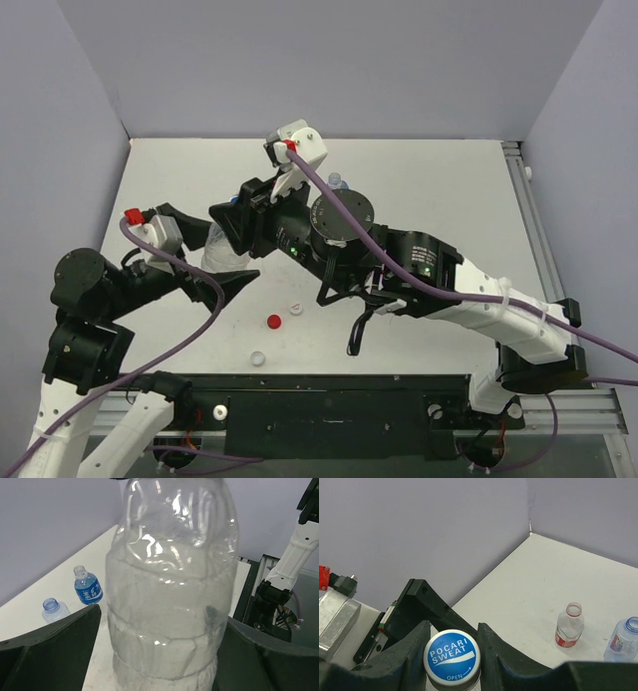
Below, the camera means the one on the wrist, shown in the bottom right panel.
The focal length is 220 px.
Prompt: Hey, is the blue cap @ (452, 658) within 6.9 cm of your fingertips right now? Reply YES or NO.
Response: YES

